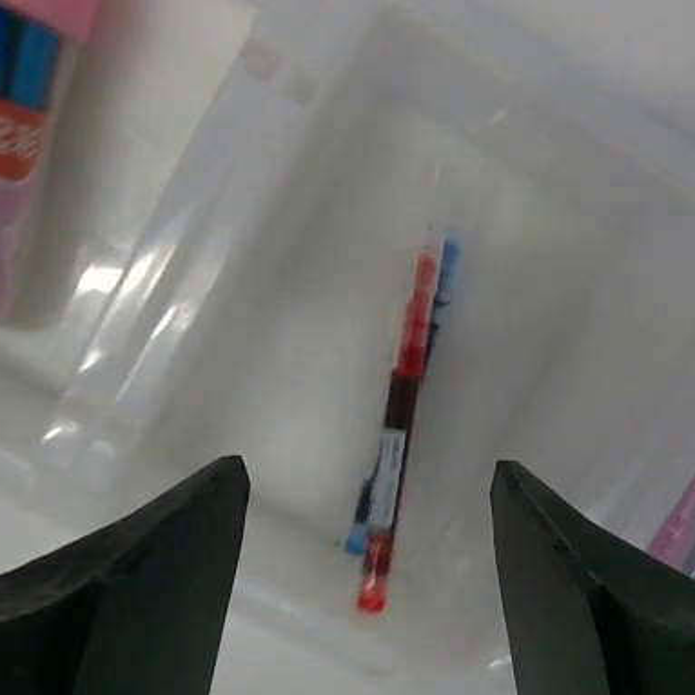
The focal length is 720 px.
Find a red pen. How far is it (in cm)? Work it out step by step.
Location: (416, 331)
Endpoints: (367, 612), (427, 252)
Apparent size = √((427 − 367)² + (612 − 252)²) = 365 px
Physical size ≈ 12.1 cm
Distance = focal length × physical size ÷ apparent size = 720 × 12.1 ÷ 365 = 23.9 cm
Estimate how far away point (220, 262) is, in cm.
16.5
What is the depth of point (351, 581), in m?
0.244
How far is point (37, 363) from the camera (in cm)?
24.1
